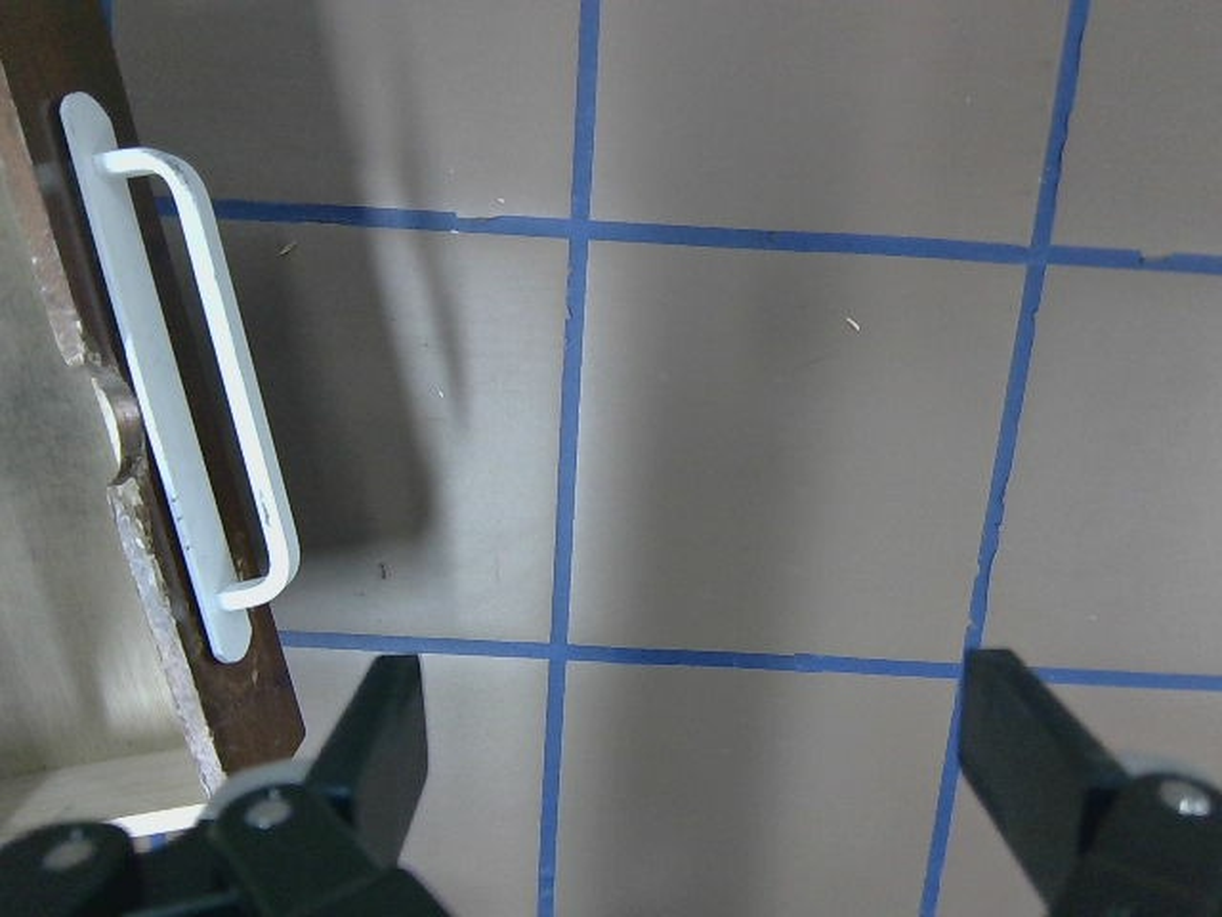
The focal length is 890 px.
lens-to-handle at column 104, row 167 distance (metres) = 0.299
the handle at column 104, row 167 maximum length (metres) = 0.164
